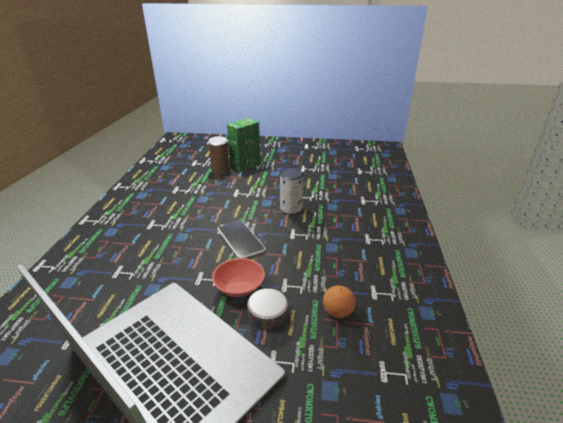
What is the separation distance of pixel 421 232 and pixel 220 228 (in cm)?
56.2

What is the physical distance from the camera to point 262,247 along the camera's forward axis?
101.2 centimetres

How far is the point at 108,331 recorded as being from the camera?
0.78 m

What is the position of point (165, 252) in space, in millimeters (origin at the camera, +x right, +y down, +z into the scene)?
(-302, 106, 1009)

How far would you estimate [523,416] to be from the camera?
1.34 m

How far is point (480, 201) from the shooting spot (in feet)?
8.36

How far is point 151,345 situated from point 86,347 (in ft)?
0.90

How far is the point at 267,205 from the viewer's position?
120.3 cm

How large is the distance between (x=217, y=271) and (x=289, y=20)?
1.02 meters

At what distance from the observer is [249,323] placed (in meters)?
0.81

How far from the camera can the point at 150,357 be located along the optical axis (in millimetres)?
724

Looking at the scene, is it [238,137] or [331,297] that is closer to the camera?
[331,297]

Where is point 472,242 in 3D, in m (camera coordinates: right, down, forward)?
(1.076, 0.172, 2.174)

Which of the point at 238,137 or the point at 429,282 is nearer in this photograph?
the point at 429,282

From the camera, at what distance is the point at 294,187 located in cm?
110.7

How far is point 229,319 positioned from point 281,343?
12.7cm

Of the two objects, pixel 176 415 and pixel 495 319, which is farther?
pixel 495 319
